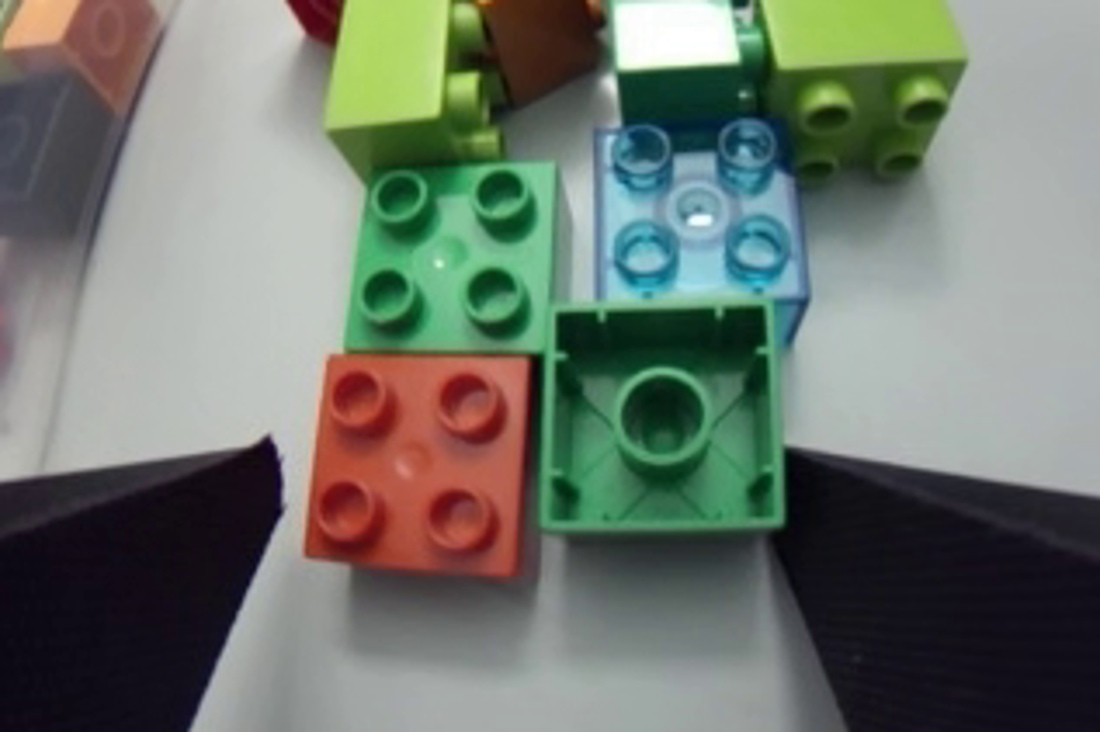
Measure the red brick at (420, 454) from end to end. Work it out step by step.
Real span ≈ 3.1 cm
Edge pixels: (418, 575), (423, 357)
Span in the image = √((423 - 418)² + (575 - 357)²) = 218 px
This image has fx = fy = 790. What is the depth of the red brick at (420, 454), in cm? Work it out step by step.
Depth = focal length · real span / span in the image = 790 · 3.1 / 218 = 11.2 cm
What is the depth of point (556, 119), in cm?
14.7
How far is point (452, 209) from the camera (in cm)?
12.2
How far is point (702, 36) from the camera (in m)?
0.11
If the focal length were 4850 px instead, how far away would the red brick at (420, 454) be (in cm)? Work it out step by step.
Depth = focal length · real span / span in the image = 4850 · 3.1 / 218 = 69.0 cm
